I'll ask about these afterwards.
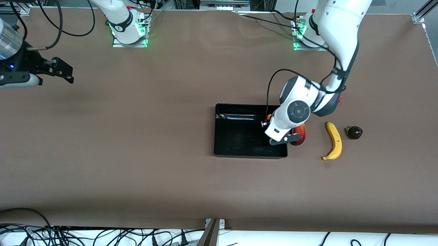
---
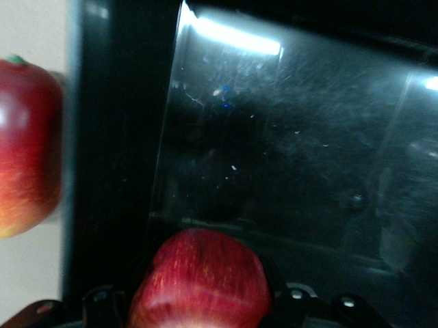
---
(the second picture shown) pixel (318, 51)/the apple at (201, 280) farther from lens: Pixel (318, 51).
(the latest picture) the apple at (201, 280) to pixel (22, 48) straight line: 18.3 cm.
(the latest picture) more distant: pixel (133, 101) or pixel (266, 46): Pixel (266, 46).
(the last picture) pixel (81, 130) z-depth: 9.2 cm.
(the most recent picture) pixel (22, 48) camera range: 17.0 cm.
